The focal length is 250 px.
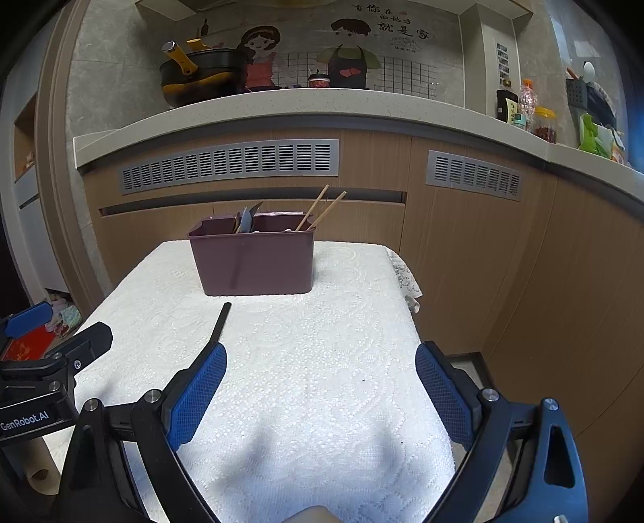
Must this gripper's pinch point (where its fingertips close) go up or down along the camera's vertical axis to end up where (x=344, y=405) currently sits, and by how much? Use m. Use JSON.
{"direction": "down", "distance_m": 0.094}

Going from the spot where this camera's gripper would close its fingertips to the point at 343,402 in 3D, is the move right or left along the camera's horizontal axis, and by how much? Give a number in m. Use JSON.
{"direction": "right", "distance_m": 0.022}

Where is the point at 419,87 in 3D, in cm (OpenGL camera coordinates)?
(41.8, 78.6, -77.0)

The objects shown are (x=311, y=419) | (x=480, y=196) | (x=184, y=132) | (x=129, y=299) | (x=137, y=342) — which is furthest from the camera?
(x=480, y=196)

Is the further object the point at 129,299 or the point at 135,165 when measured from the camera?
the point at 135,165

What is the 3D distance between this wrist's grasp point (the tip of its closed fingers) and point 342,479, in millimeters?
137

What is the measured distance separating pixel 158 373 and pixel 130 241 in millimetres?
548

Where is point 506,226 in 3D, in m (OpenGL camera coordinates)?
(0.487, 0.122, -0.505)

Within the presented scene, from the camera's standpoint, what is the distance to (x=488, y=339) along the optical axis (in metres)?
0.70

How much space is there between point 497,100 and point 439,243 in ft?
2.34

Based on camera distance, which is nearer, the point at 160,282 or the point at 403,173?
the point at 160,282

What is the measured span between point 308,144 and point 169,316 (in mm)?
405

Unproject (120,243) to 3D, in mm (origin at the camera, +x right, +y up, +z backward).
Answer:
(-615, 91, -578)

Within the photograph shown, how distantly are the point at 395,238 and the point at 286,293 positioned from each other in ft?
0.99

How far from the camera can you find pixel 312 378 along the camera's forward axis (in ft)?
0.81

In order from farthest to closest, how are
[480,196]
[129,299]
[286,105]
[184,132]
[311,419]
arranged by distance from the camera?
[480,196]
[184,132]
[286,105]
[129,299]
[311,419]

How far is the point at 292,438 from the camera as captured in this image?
187mm

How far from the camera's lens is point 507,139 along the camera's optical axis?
0.37 meters

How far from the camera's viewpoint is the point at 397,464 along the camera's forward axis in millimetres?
160

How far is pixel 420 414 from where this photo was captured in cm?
20.4

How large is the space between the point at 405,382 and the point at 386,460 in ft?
0.30

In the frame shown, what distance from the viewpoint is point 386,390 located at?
0.23 m

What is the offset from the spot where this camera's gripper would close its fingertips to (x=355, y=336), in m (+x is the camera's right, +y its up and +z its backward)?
(0.043, -0.044, -0.175)

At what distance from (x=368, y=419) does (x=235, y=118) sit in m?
0.54

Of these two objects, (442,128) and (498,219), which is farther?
(498,219)

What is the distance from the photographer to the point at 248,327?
314 mm

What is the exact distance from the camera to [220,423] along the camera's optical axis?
0.19 meters
